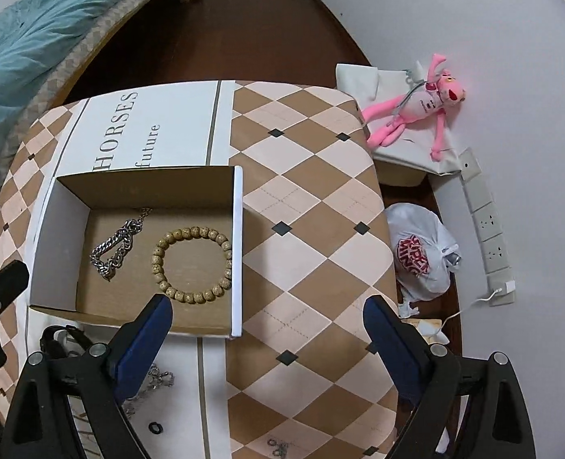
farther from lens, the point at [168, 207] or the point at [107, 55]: The point at [107, 55]
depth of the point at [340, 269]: 236 mm
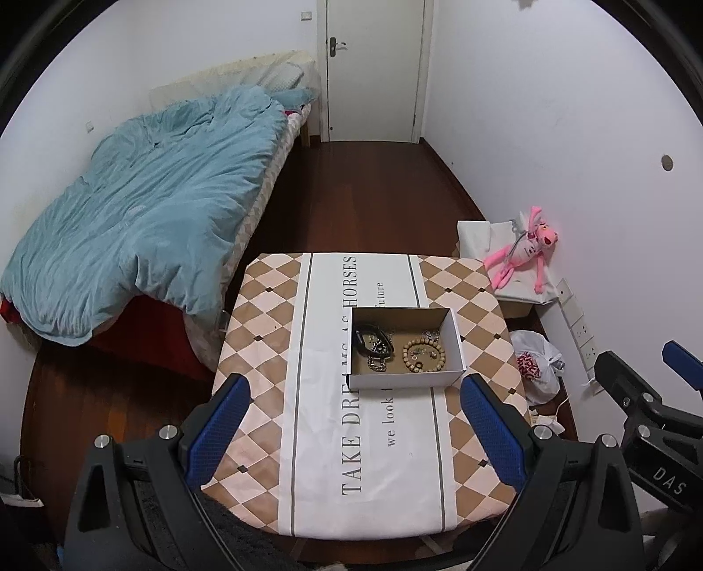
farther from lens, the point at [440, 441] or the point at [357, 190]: The point at [357, 190]
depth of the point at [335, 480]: 340 mm
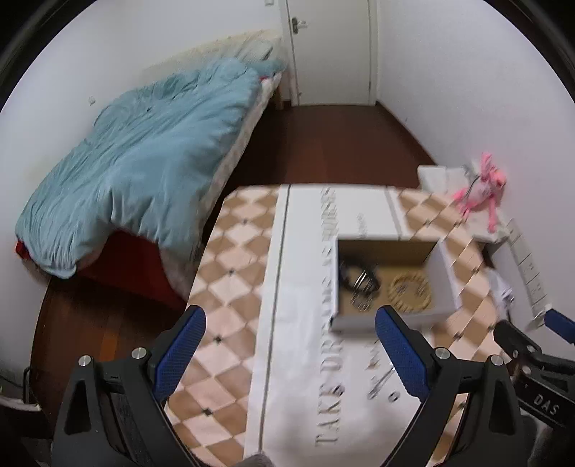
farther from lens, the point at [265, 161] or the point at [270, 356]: The point at [265, 161]
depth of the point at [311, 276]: 363 mm
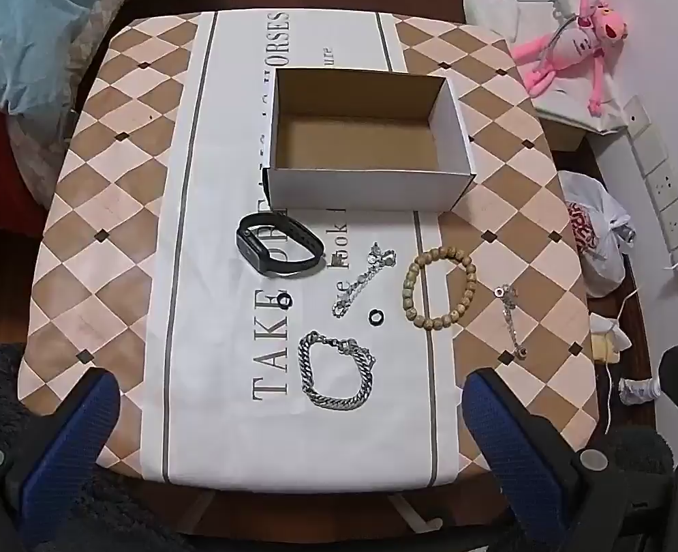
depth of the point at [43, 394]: 306 mm
